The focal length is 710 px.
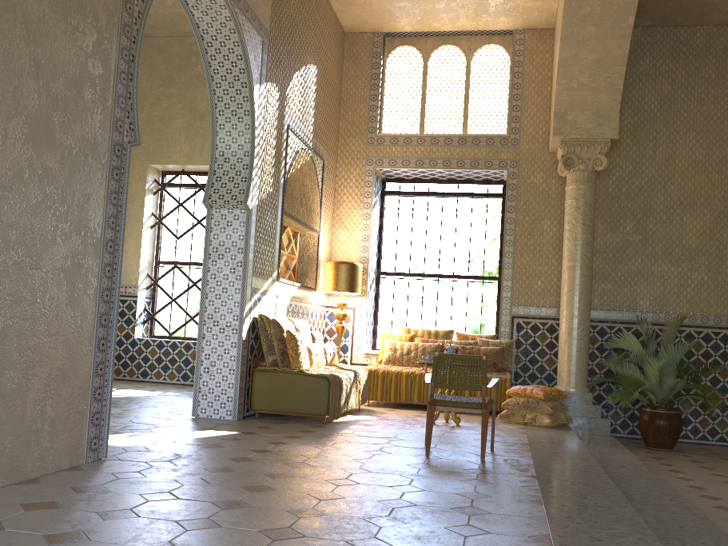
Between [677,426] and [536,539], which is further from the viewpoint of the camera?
[677,426]

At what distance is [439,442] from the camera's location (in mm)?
9313

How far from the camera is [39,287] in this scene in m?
5.88

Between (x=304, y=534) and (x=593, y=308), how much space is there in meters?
10.8

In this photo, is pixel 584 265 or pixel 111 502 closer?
pixel 111 502

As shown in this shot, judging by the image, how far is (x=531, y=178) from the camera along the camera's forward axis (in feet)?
48.2

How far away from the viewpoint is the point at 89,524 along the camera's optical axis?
184 inches

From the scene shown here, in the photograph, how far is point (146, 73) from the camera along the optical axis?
16671mm

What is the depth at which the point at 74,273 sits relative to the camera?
20.8 ft

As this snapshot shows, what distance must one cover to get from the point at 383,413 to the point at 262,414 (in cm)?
228

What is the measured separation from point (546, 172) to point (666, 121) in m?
2.54

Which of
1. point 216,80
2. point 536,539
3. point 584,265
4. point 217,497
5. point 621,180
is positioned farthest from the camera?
point 621,180

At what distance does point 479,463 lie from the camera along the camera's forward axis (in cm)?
788

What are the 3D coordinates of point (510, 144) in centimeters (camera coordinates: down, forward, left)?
(-268, 1486, -306)

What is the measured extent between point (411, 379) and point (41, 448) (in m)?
8.33

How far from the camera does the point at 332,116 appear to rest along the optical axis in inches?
592

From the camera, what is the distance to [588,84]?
13228mm

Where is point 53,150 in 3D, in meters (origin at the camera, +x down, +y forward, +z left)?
(-1.02, 6.01, 2.61)

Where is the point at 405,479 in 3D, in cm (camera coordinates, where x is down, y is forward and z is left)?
(199, 674, -40)

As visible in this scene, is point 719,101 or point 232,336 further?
point 719,101

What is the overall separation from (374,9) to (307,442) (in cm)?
957

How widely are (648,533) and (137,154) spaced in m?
14.3

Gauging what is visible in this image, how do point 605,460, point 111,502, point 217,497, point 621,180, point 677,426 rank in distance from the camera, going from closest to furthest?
point 111,502, point 217,497, point 605,460, point 677,426, point 621,180
